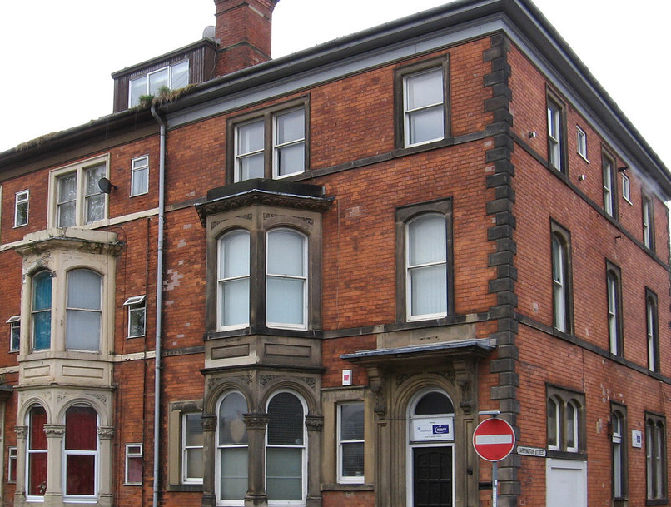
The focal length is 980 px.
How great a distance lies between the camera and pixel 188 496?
2116cm

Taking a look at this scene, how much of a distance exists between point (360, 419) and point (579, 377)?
498 cm

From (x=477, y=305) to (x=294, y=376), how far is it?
13.3 feet

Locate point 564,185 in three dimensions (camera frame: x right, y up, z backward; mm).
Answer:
(4979, 1481, -21252)

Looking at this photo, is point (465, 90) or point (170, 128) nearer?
point (465, 90)

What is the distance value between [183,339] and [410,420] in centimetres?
610

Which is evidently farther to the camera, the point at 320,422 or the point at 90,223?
the point at 90,223

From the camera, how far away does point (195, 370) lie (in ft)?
70.9

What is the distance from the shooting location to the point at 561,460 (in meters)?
19.3

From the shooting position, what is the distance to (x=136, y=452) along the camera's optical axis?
22.5 meters

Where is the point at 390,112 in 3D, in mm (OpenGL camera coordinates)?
(1122, 2851, -19838)

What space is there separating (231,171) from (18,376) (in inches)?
306

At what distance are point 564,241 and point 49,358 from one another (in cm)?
1200

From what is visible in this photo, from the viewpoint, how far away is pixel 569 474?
19625 mm

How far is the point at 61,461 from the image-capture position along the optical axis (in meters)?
22.4

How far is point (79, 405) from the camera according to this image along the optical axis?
22.9 metres

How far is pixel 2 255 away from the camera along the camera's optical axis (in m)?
26.1

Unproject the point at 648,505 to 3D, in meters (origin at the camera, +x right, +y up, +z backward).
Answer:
(7.95, -6.41, -24.78)

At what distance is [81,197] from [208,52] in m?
5.03

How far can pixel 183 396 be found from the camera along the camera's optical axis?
21755 mm

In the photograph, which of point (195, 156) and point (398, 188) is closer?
point (398, 188)
